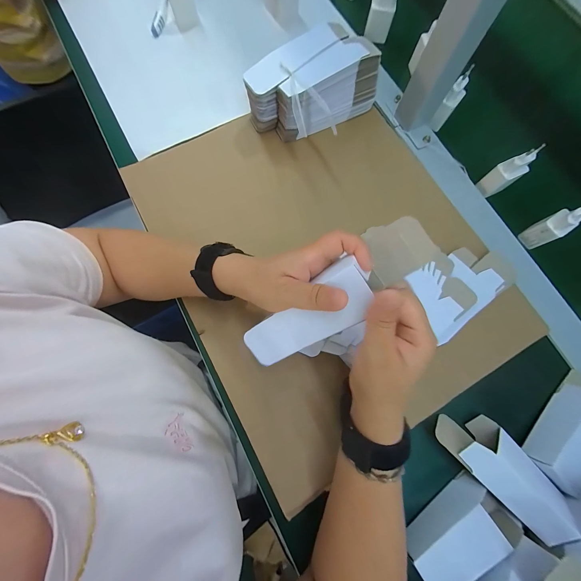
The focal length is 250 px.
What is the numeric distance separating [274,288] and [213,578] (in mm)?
189

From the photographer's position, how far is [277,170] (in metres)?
0.394

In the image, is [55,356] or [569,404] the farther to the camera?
[569,404]

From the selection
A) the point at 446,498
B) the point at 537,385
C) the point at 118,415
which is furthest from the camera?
the point at 537,385

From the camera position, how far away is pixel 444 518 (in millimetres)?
263

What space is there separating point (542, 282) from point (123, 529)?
1.664 feet

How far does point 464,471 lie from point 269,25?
2.354ft

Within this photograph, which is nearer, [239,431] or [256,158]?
[239,431]

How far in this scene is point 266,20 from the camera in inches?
17.06

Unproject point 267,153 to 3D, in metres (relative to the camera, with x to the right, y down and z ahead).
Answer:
(-0.035, -0.208, 0.386)

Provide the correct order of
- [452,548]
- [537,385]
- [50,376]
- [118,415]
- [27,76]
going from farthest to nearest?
1. [27,76]
2. [537,385]
3. [452,548]
4. [118,415]
5. [50,376]

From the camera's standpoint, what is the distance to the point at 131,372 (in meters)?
0.199

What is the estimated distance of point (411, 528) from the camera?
0.897 feet

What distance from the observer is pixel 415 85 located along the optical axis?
0.352 m

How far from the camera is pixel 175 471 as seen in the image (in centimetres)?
18.7

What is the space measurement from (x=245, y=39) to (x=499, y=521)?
2.515ft

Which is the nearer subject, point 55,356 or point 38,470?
point 38,470

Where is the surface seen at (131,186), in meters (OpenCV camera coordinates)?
(-0.224, -0.146, 0.357)

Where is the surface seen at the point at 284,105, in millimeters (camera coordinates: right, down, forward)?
(-7, -236, 324)

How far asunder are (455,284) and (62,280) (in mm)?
418

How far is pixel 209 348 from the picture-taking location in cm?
31.2

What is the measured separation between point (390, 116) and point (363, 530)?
1.714ft

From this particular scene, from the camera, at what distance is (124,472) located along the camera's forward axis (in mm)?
165
